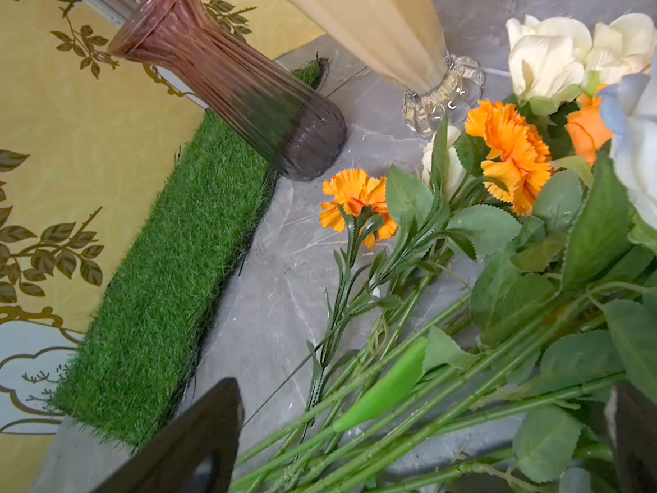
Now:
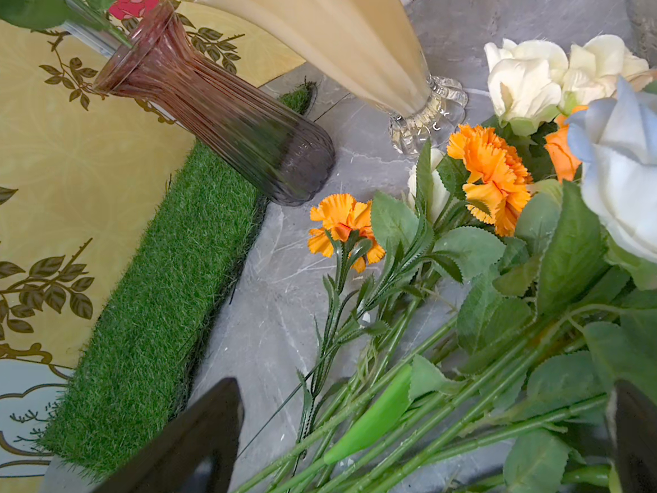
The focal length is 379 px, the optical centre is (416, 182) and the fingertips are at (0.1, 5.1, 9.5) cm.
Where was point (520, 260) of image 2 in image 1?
[537, 239]
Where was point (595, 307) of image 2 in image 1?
[617, 285]
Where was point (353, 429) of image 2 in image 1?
[362, 399]
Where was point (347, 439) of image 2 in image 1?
[355, 409]
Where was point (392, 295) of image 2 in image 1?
[405, 270]
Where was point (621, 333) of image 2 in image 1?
[643, 311]
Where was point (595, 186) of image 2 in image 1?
[628, 159]
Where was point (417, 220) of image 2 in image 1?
[432, 196]
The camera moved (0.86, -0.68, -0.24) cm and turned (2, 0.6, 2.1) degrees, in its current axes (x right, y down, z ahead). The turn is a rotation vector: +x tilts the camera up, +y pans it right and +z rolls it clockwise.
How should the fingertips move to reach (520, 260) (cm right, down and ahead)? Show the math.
Match in image 1: (537, 239)
Lens distortion: small
Corrected for the turn = (537, 239) rotated by (-2, -0.6, -2.1) degrees = (536, 248)
Parallax in x = 536 - 520 = 16 px
Pixels from centre = 536 - 416 = 120 px
Depth = (focal length * move right - pixels from centre * move ahead) / parallax = (379 * 0.86 - 120 * (-0.24)) / 16 = (325.94 - (-28.8)) / 16 = 354.74 / 16 = 22.2 cm
Right of the camera: about 6.1 cm
Down from the camera: about 4.3 cm
From the fingertips = (right, down, depth) - fingertips = (6.1, 4.3, 22.2) - (0.1, 5.1, 9.5) = (6.0, -0.8, 12.7) cm
Between the fingers? no
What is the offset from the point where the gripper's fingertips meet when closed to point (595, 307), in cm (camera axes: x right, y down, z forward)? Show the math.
Match in image 1: (617, 285)
Lens distortion: small
Corrected for the turn = (617, 285) rotated by (-2, -0.6, -2.1) degrees = (618, 291)
Parallax in x = 618 - 595 = 23 px
Pixels from centre = 618 - 416 = 202 px
Depth = (focal length * move right - pixels from centre * move ahead) / parallax = (379 * 0.86 - 202 * (-0.24)) / 23 = (325.94 - (-48.48)) / 23 = 374.42 / 23 = 16.3 cm
Right of the camera: about 7.7 cm
Down from the camera: about 5.0 cm
From the fingertips = (right, down, depth) - fingertips = (7.7, 5.0, 16.3) - (0.1, 5.1, 9.5) = (7.6, -0.1, 6.8) cm
Between the fingers? no
